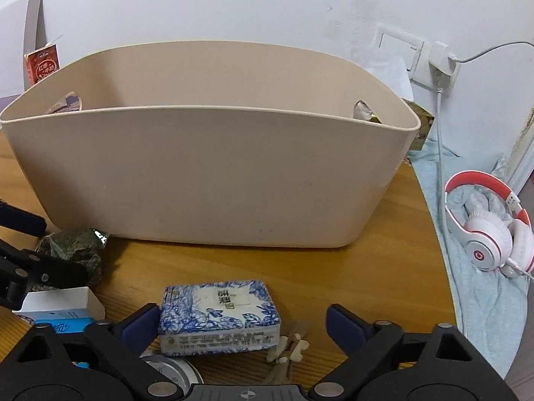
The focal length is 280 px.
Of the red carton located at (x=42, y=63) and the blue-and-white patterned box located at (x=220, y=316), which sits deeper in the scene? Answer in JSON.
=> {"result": "red carton"}
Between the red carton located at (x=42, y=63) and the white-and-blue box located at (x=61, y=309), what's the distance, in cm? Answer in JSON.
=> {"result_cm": 45.1}
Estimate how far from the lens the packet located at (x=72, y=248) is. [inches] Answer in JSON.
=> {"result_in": 6.5}
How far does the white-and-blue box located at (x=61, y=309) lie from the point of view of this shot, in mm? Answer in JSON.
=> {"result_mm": 135}
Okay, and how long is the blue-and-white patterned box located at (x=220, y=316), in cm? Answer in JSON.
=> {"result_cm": 5.7}
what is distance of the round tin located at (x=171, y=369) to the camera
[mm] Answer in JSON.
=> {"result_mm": 126}
